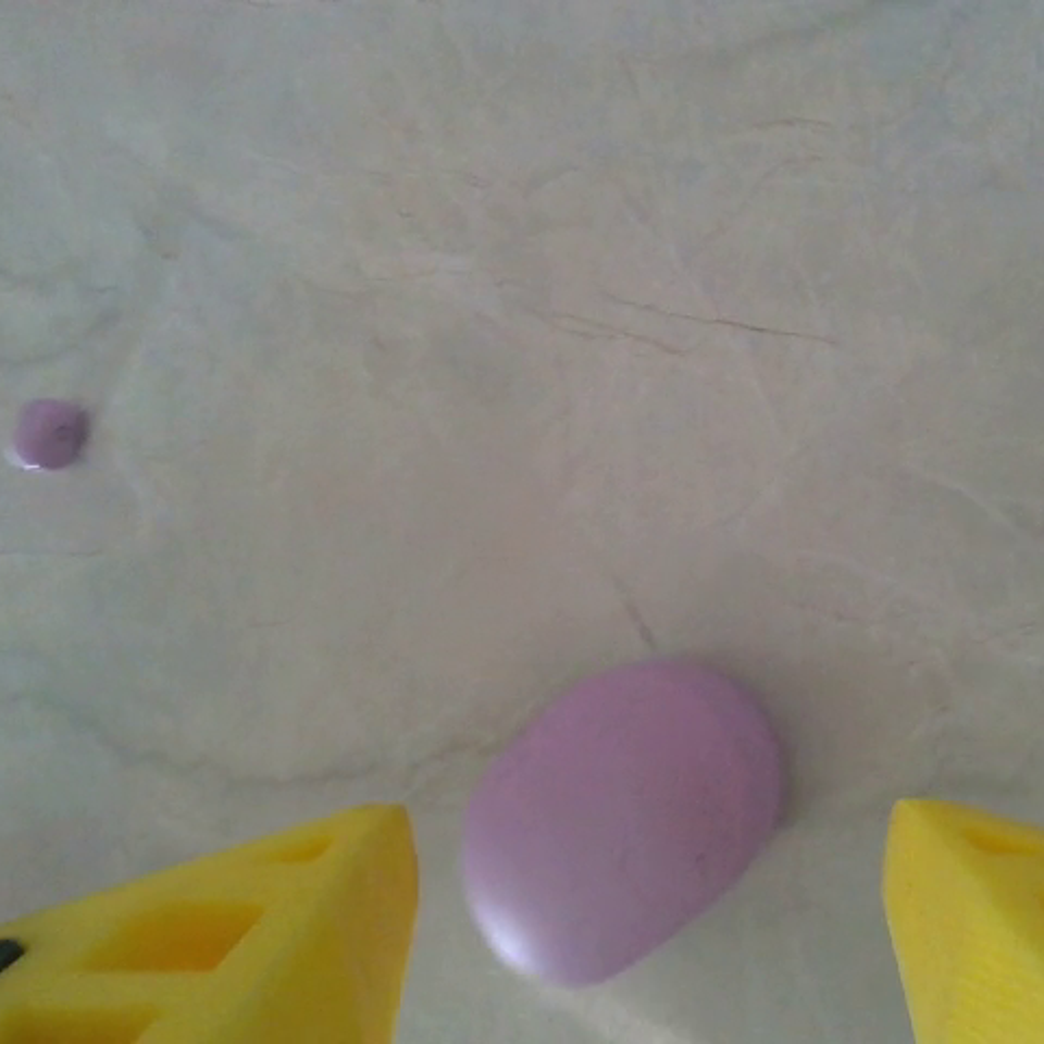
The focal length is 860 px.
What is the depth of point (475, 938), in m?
0.177
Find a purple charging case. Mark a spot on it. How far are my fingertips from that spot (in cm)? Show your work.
Where the fingertips would meet: at (647, 847), depth ≈ 9.3 cm
Purple charging case: at (627, 816), depth ≈ 13.3 cm
Forward = object depth − fingertip depth = 13.3 − 9.3 = 4.0 cm
Right of the fingertips ≈ -0.2 cm
Down from the fingertips ≈ 1.0 cm
Straight-line distance = √(forward² + right² + down²) = √(4.0² + (-0.2)² + 1.0²) = 4.1 cm
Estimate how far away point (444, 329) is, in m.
0.185
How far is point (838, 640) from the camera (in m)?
0.143
